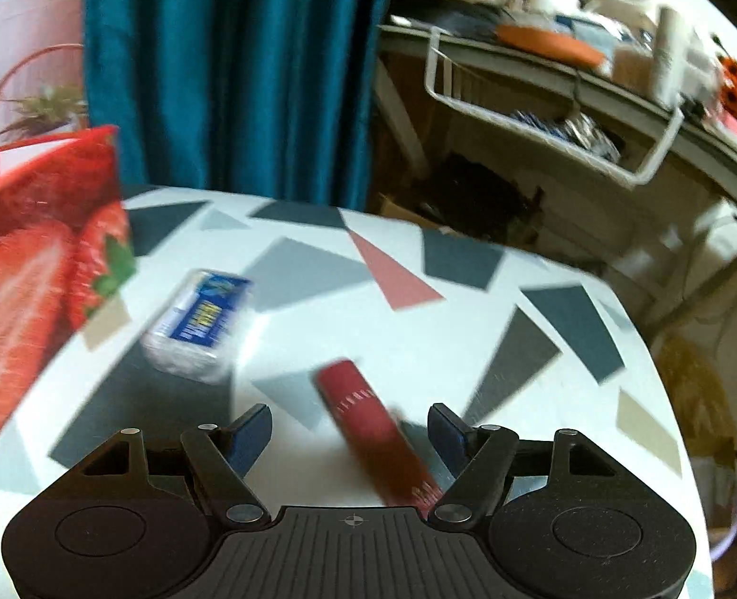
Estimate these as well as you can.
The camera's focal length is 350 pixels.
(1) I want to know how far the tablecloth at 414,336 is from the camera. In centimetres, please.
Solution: That's 26 centimetres.
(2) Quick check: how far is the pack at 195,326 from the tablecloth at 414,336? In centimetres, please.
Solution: The distance is about 15 centimetres.
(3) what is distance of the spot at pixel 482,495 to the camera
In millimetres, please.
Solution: Estimated at 60 millimetres.
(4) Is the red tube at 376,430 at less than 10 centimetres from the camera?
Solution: no
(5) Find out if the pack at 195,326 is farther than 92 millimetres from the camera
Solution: yes
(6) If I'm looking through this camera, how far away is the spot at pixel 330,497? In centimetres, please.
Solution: Approximately 15 centimetres.
